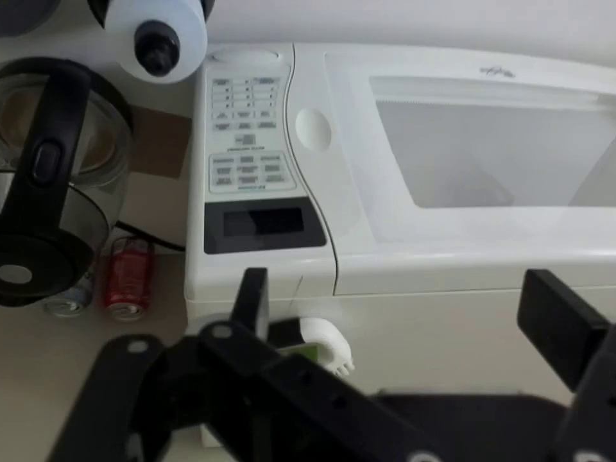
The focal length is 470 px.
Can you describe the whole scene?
A white microwave with a keypad and a dark display fills much of the view, turned on its side by the camera angle. To the left are a clear container with a black handle and a couple of drink cans, one of them red. Dark gripper parts cover much of the bottom, near a small white and green object.

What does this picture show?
It shows a white microwave seen sideways, with a clear container, drink cans and dark gripper parts around it.

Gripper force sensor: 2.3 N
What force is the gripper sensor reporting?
2.3 N

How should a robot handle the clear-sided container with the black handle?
Grip it firmly by its black handle and keep it level in case there is liquid inside.

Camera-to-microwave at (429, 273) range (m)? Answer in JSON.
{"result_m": 0.335}

